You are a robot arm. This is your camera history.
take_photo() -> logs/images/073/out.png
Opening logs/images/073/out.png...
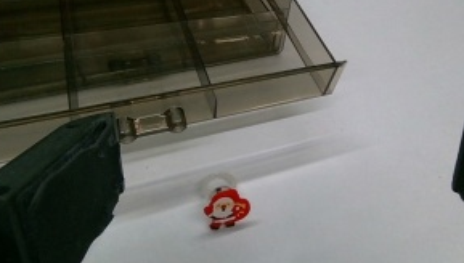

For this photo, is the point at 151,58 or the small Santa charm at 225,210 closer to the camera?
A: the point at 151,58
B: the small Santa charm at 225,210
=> B
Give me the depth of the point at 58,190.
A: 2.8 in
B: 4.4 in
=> A
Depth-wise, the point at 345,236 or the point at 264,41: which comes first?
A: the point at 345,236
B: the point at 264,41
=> A
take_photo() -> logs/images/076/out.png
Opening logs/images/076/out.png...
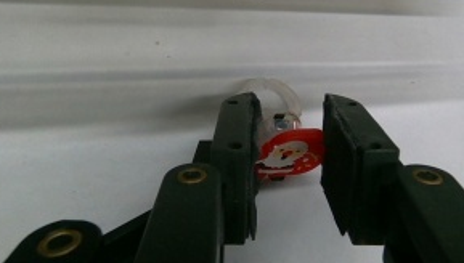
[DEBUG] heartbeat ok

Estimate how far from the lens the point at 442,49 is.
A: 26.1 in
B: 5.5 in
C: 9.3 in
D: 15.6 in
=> B
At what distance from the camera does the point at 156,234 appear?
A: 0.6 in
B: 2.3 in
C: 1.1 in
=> B
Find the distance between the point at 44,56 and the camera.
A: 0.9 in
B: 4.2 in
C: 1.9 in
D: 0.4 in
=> B
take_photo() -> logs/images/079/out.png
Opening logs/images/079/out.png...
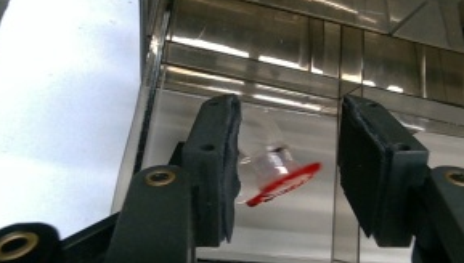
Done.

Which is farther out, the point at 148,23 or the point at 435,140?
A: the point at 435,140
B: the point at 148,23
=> A
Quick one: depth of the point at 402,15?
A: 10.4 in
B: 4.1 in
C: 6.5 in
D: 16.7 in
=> B
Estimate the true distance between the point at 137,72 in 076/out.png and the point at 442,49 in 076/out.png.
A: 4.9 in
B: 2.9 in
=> A
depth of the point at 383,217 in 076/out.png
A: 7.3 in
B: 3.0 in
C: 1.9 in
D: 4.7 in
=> B
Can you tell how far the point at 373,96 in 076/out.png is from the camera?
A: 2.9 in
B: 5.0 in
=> B
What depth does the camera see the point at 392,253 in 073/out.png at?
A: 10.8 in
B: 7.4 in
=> B
